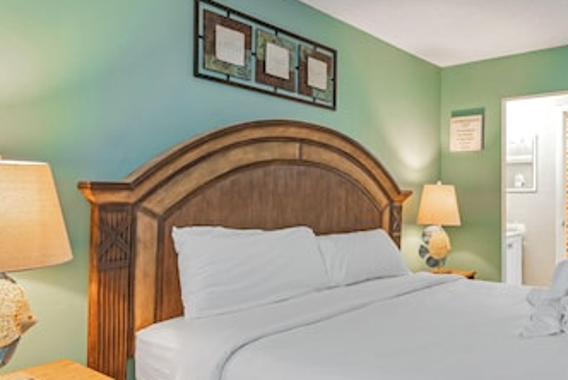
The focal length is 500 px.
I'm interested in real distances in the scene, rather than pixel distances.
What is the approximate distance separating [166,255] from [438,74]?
127 inches

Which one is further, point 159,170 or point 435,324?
point 159,170

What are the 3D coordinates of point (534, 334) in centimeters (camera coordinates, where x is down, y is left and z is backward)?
(54, -93, -170)

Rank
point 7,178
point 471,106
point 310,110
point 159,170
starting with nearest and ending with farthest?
1. point 7,178
2. point 159,170
3. point 310,110
4. point 471,106

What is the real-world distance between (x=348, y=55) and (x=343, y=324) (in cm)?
221

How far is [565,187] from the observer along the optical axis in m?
4.74

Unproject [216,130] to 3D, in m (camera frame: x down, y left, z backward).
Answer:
(-0.29, 0.31, -2.55)

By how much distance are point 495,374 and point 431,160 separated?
10.8 feet

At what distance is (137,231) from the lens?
2305 mm

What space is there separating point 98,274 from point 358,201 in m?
1.77

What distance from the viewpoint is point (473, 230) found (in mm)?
4294

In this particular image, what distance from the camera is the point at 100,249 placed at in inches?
86.4

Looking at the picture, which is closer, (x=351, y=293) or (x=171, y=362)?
(x=171, y=362)

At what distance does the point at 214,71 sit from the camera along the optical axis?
108 inches

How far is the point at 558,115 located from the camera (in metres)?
4.74

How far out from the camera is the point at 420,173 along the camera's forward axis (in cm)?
432

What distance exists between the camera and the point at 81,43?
2.30m

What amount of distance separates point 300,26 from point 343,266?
1.55m

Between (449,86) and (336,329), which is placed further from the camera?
(449,86)

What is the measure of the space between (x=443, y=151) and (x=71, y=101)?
327cm

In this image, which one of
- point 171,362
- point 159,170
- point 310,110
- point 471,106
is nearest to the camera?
point 171,362

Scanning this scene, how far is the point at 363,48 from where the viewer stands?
3.70m

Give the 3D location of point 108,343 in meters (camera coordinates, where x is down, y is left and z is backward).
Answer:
(0.63, 0.69, -2.19)
